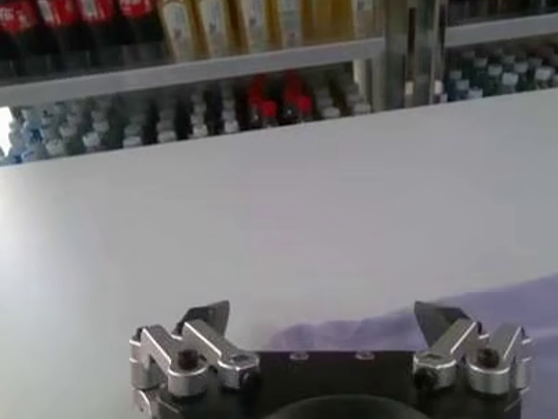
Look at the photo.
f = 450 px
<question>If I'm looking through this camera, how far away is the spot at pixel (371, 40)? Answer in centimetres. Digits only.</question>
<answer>90.0</answer>
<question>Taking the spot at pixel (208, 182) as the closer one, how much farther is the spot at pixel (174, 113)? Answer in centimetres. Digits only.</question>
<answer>73.1</answer>
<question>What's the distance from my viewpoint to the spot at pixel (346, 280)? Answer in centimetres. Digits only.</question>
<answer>26.1</answer>
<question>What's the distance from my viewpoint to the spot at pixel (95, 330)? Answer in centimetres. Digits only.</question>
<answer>25.0</answer>
